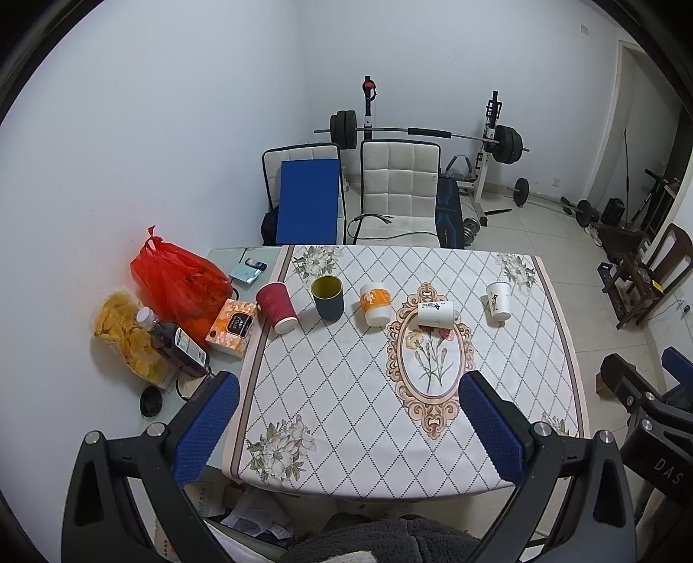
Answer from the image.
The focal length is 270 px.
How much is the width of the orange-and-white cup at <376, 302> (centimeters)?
7.1
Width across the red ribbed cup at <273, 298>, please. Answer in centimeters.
7.4
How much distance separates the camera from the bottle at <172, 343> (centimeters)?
47.6
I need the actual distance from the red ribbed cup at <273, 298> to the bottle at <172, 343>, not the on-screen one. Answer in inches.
10.6
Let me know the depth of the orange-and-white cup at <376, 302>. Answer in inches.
24.3
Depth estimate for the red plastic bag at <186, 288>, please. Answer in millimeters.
587
